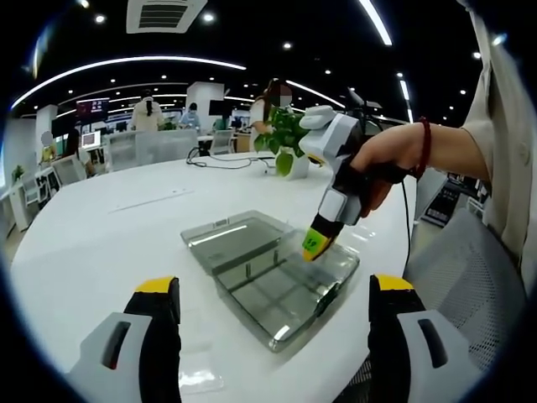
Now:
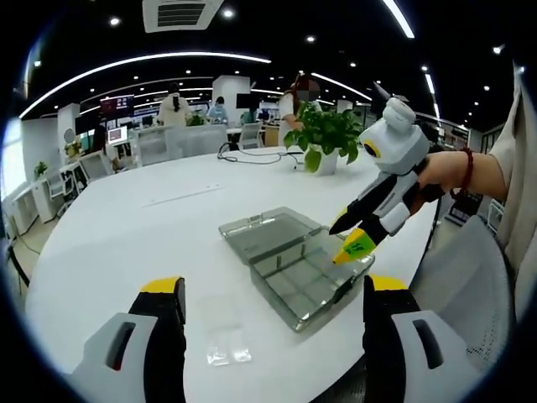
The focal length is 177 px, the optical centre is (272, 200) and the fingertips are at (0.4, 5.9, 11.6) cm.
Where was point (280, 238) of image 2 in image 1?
[250, 243]
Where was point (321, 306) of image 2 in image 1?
[305, 320]
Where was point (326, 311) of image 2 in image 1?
[309, 326]
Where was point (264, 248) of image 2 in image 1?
[231, 255]
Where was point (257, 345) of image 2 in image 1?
[229, 369]
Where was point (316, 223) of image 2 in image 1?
[288, 226]
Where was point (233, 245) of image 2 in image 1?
[196, 253]
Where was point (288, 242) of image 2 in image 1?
[258, 247]
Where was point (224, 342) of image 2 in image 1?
[191, 366]
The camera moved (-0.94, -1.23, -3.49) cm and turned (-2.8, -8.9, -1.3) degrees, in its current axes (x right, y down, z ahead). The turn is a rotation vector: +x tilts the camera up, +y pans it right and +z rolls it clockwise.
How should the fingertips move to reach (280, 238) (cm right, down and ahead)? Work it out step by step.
Match in image 1: (250, 243)
Lens distortion: small
Corrected for the turn = (250, 243) rotated by (2.8, 8.9, 1.3) degrees = (277, 233)
Shift in y = 233 - 238 = -5 px, too small to triangulate
Depth by eye ~ 31.0 cm
Right of the camera = (x - centre x) * depth / focal length = (280 - 272) * 31.0 / 177 = 1.4 cm
Down from the camera = (y - centre y) * depth / focal length = (238 - 200) * 31.0 / 177 = 6.7 cm
From the fingertips = (right, down, depth) - fingertips = (1.4, 6.7, 31.0) - (0.4, 5.9, 11.6) = (1.0, 0.8, 19.4) cm
Would the fingertips close on that exact spot? no
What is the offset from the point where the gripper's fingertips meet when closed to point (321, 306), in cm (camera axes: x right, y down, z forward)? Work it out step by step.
Match in image 1: (305, 320)
Lens distortion: too large to triangulate
Depth by eye ~ 16.2 cm
Right of the camera ~ 5.3 cm
Down from the camera ~ 11.4 cm
From the fingertips = (right, down, depth) - fingertips = (5.3, 11.4, 16.2) - (0.4, 5.9, 11.6) = (4.9, 5.5, 4.6) cm
Would the fingertips close on that exact spot? no
